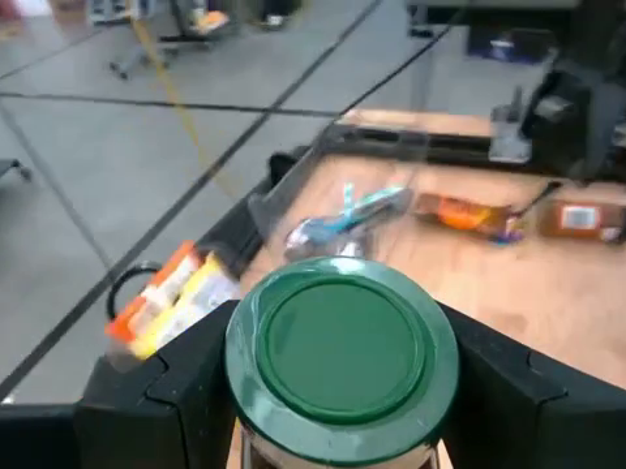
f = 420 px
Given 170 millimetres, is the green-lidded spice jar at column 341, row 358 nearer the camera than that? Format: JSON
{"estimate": true}
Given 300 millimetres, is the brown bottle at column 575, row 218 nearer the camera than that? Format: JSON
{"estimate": false}
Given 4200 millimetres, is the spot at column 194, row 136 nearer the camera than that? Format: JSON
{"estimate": true}
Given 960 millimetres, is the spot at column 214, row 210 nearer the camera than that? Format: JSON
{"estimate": false}
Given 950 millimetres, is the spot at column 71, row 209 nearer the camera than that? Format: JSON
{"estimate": false}
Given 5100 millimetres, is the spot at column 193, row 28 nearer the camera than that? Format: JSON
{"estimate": true}
